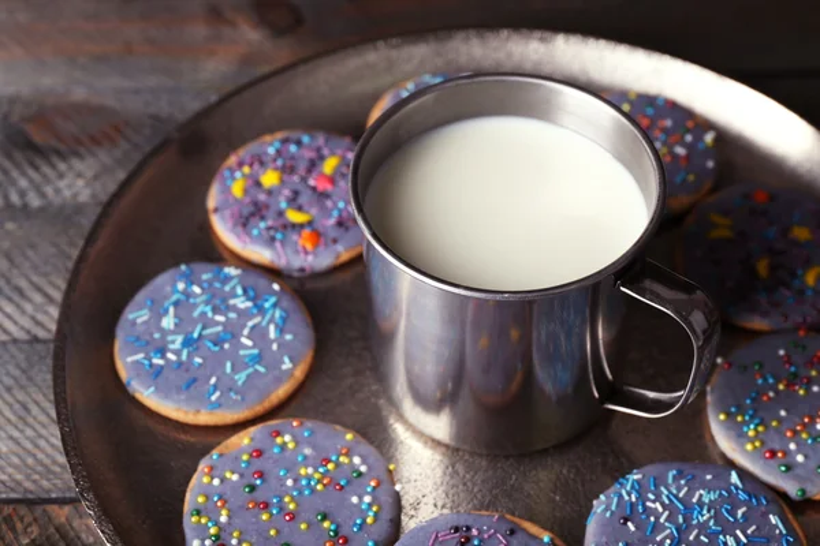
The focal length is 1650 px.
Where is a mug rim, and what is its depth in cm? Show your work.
Location: (484, 291)
Endpoints: (350, 182), (662, 204)
Size in pixels = √((662 − 350)² + (204 − 182)²) = 313 px
Actual size ≈ 8.3 cm
Depth = focal length × actual size / size in pixels = 1650 × 8.3 / 313 = 43.8 cm
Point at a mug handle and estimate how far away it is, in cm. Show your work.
Location: (686, 317)
Endpoints: (641, 415), (682, 277)
Size in pixels = √((682 − 641)² + (415 − 277)²) = 144 px
Actual size ≈ 3.8 cm
Depth = focal length × actual size / size in pixels = 1650 × 3.8 / 144 = 43.5 cm
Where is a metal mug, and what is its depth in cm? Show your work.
Location: (518, 333)
Endpoints: (485, 74), (540, 448)
Size in pixels = √((540 − 485)² + (448 − 74)²) = 378 px
Actual size ≈ 10.6 cm
Depth = focal length × actual size / size in pixels = 1650 × 10.6 / 378 = 46.3 cm
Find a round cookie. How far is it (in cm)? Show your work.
Location: (213, 344)
Endpoints: (114, 347), (313, 340)
Size in pixels = √((313 − 114)² + (347 − 340)²) = 199 px
Actual size ≈ 6.1 cm
Depth = focal length × actual size / size in pixels = 1650 × 6.1 / 199 = 50.6 cm
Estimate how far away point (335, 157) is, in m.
0.549
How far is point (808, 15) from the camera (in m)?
0.656
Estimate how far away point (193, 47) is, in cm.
65.4
